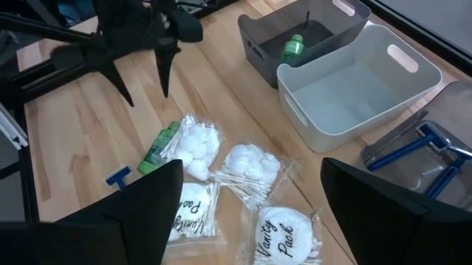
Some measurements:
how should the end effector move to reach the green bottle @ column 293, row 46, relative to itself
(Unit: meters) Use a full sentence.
The gripper-frame move from the fingertips to the green bottle @ column 293, row 46 is 0.096m right, 0.047m up and 0.370m forward.
